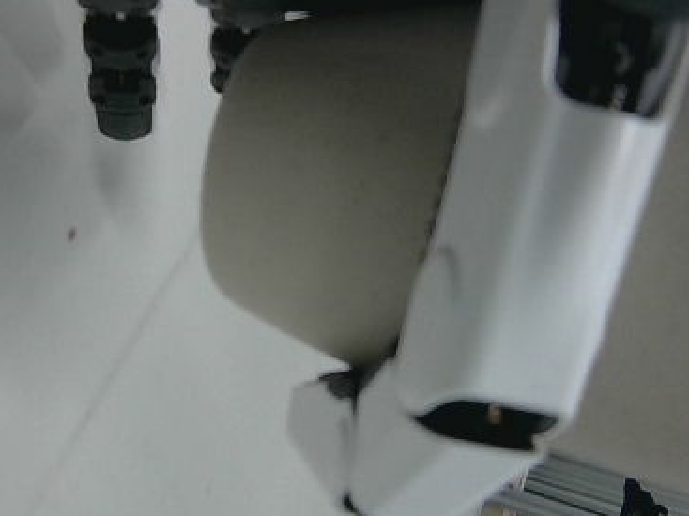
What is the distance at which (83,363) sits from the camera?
27.9 centimetres

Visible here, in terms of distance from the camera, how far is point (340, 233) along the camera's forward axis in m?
0.126

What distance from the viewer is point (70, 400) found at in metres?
0.276

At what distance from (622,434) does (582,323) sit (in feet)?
0.118

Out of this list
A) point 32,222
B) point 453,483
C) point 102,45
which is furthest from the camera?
point 32,222

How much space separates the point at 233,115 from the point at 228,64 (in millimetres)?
66

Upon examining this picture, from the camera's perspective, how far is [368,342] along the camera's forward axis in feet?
0.427

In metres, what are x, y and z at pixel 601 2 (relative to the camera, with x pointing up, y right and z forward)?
(0.025, 0.025, 0.088)

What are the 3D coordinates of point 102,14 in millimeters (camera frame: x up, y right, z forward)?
(51, -50, 174)

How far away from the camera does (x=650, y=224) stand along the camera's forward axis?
117mm

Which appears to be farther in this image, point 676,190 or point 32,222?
point 32,222

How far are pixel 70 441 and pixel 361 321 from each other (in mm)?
185

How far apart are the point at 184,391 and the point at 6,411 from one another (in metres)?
0.116

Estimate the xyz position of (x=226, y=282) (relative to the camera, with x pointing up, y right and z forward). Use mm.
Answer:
(-4, -19, 140)

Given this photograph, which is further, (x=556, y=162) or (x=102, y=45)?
(x=102, y=45)

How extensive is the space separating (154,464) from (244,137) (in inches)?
9.51

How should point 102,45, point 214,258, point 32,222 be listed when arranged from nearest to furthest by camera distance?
point 214,258 → point 102,45 → point 32,222

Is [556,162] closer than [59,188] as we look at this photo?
Yes

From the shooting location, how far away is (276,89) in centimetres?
13.1

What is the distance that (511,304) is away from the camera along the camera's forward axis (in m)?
0.096

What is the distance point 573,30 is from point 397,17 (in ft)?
0.158

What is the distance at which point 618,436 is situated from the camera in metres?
0.128

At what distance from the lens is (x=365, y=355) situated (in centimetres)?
13.2
